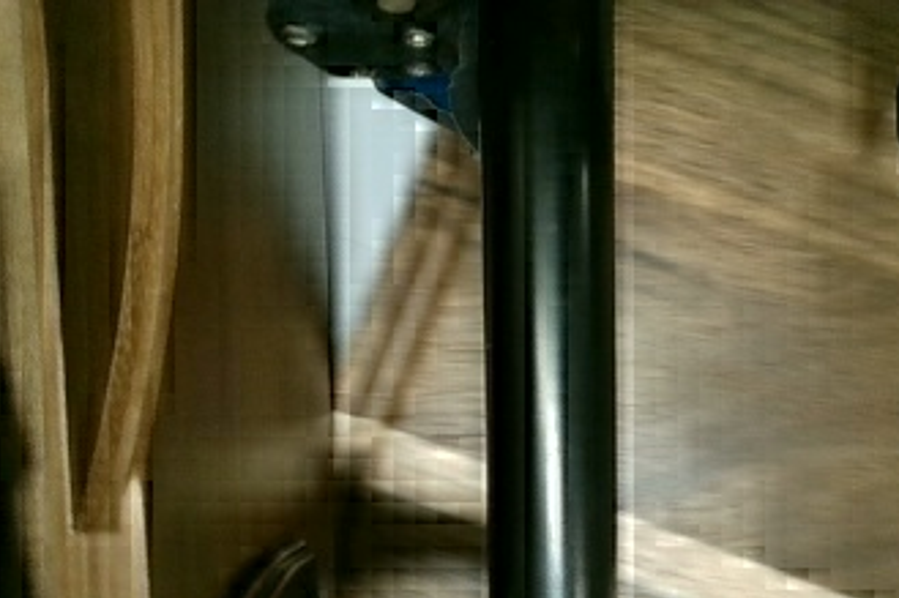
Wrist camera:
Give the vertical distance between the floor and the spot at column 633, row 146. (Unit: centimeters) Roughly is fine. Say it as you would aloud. Zero centimetres.
